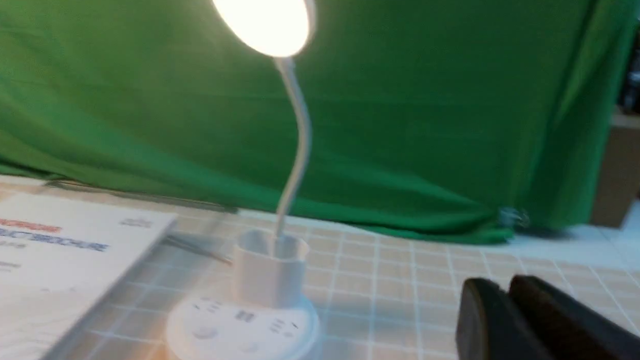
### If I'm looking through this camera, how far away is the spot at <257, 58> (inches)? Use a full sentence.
Along the camera's viewing axis, the spot at <257, 58> is 23.4 in out.

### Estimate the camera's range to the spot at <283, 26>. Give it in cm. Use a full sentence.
The distance between the lens and the spot at <283, 26> is 31.7 cm.

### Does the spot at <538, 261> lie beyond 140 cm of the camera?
no

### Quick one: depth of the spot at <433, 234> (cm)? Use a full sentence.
Measured from the camera, the spot at <433, 234> is 65.6 cm away.

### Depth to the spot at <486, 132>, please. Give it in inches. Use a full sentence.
The distance from the camera to the spot at <486, 132> is 23.8 in.

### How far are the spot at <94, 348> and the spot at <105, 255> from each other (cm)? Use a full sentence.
The spot at <105, 255> lies at a distance from the spot at <94, 348> of about 9.4 cm.

